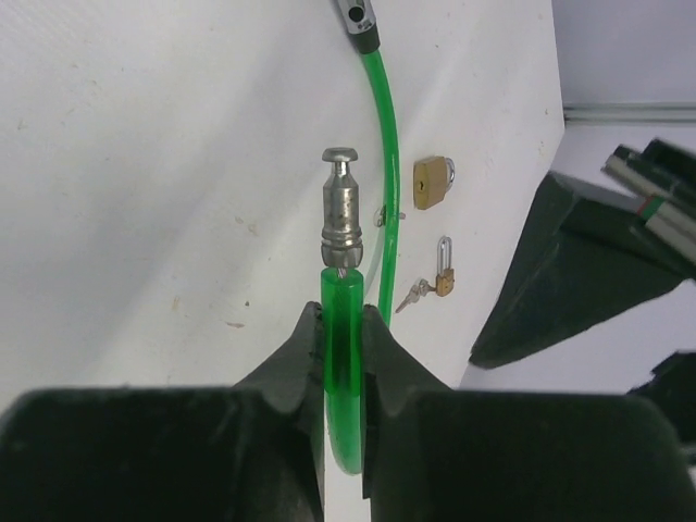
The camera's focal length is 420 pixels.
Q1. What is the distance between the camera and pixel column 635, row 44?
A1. 26.8 in

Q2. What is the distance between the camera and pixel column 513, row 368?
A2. 26.3 in

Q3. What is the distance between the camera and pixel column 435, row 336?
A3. 21.9 in

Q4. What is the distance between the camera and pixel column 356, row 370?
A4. 5.1 in

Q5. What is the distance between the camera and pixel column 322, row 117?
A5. 12.3 in

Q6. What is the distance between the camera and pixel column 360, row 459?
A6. 5.5 in

